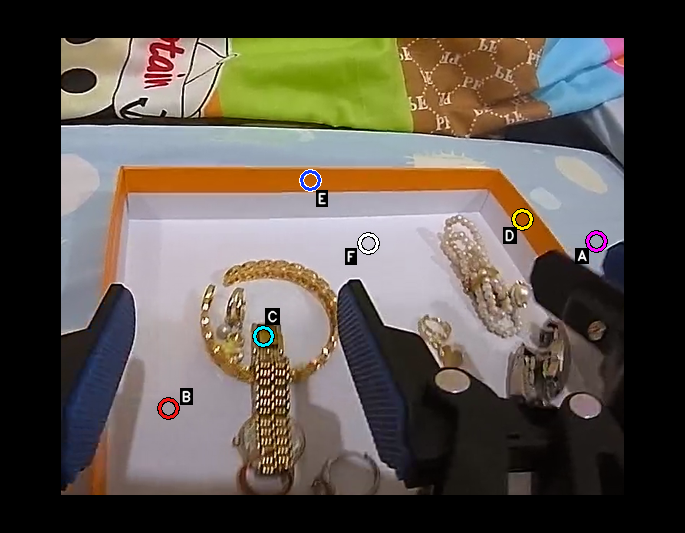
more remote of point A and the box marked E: point A
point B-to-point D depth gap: 0.093 m
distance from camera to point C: 0.182 m
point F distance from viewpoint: 0.238 m
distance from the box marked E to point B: 0.127 m
